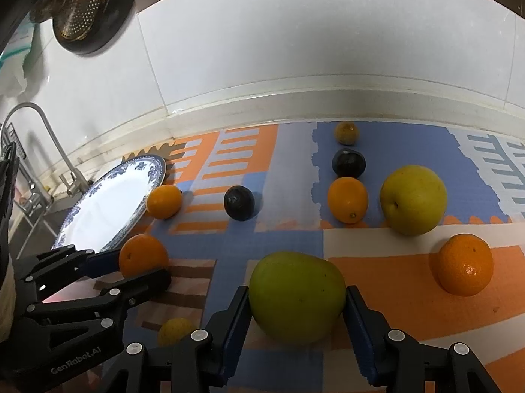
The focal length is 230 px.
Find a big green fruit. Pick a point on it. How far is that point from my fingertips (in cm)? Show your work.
Where the fingertips would meet: at (299, 292), depth ≈ 12.9 cm
Big green fruit: at (296, 293), depth ≈ 9.4 cm
Ahead = object depth - fingertip depth = 9.4 - 12.9 = -3.5 cm
Right of the fingertips ≈ -0.1 cm
Down from the fingertips ≈ -1.0 cm
Straight-line distance = sqrt(ahead^2 + right^2 + down^2) = sqrt((-3.5)^2 + (-0.1)^2 + (-1.0)^2) = 3.6 cm
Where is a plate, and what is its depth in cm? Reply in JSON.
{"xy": [113, 203], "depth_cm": 23.3}
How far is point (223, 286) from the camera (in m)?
0.15
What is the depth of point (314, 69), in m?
0.26
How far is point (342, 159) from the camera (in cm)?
19.1
